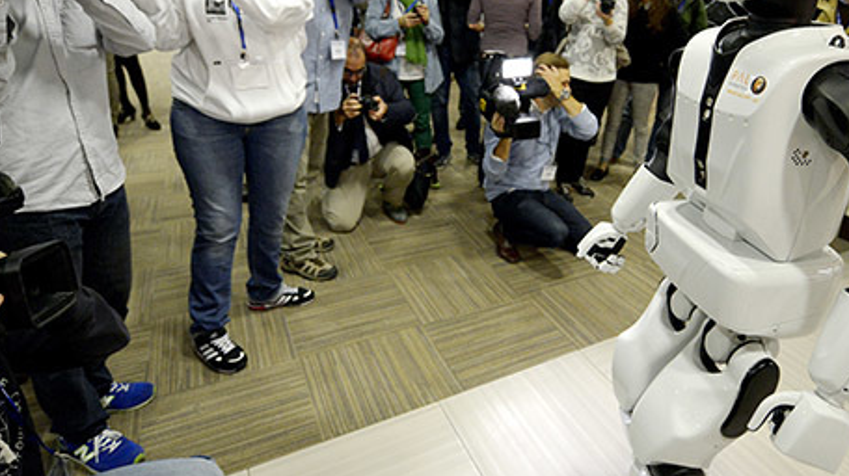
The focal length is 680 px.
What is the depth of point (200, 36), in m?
2.09
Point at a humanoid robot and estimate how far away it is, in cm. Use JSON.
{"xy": [764, 225], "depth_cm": 141.9}
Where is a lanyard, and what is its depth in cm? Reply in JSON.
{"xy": [241, 17], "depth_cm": 211.3}
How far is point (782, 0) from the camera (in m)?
1.44
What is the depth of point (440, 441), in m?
2.22
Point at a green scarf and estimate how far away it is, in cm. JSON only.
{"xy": [412, 32], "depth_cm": 396.7}
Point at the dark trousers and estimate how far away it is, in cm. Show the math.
Location: (97, 274)
Edges: (77, 209), (79, 441)
Span in pixels = sqrt((79 - 77)^2 + (441 - 209)^2) = 232 px
True span: about 66.4 cm
Depth = focal length * true span / span in pixels = 680 * 66.4 / 232 = 194.6 cm
